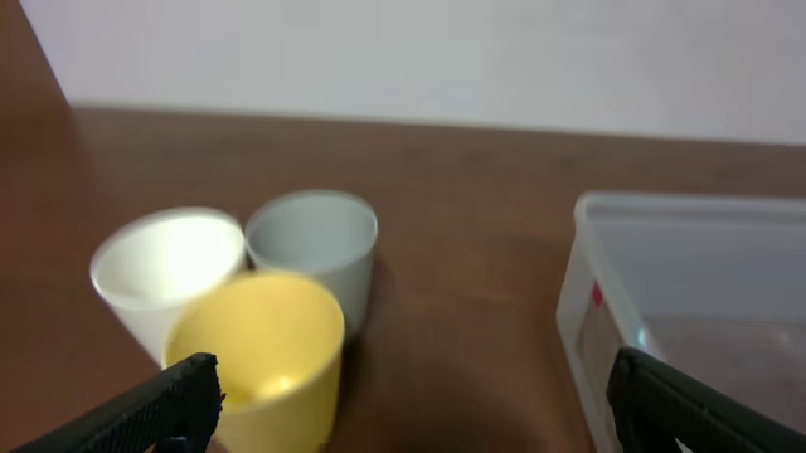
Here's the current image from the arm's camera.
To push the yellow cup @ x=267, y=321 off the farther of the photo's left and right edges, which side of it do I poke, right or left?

Left.

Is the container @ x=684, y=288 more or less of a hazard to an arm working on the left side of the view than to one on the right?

Less.

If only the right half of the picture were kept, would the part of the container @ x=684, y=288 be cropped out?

No.

